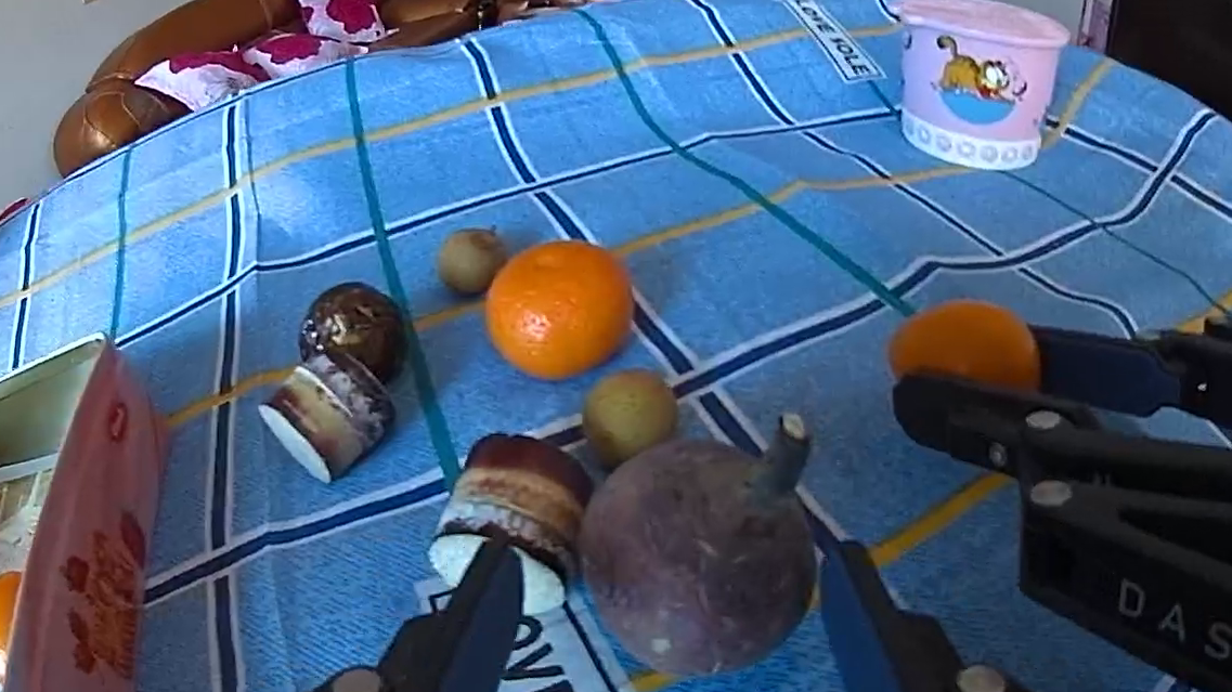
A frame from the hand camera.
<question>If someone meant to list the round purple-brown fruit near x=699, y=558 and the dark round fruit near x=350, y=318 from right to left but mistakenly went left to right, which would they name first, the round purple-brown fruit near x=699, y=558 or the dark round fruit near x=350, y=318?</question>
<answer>the dark round fruit</answer>
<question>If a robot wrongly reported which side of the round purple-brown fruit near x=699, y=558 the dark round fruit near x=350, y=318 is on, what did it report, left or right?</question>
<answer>right</answer>
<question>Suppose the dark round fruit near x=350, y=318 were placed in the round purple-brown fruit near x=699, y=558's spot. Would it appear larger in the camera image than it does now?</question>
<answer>yes</answer>
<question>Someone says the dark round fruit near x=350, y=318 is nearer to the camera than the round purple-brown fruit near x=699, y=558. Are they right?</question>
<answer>no</answer>
